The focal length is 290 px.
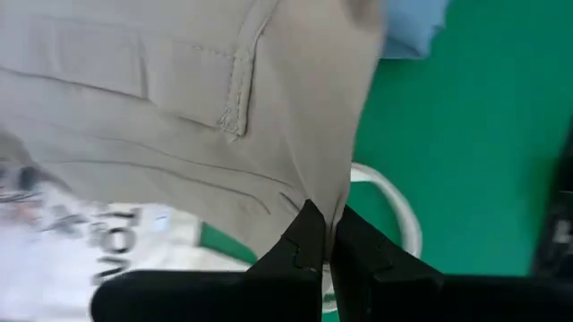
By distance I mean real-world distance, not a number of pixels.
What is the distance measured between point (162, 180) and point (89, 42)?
0.522 feet

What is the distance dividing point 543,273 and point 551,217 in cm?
6.2

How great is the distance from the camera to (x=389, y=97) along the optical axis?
13.15 inches

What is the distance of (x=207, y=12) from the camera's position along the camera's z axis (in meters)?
0.275

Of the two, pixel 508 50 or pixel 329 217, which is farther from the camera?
pixel 508 50

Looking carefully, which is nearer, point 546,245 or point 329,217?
point 329,217

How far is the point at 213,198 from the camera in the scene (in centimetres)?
30.0

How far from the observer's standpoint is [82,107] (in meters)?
0.299

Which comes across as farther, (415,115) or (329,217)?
(415,115)

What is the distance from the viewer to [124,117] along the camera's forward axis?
0.973 ft

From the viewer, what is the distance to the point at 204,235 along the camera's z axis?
0.320 metres

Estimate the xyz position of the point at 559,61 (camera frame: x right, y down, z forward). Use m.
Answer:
(0.318, -0.121, 0.338)

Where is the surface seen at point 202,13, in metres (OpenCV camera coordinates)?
(-0.083, -0.144, 0.276)

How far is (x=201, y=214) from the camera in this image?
0.309 metres

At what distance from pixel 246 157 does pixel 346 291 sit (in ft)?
0.720

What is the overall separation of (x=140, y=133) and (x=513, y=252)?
1.393 feet

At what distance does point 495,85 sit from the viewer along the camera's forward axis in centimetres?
33.5

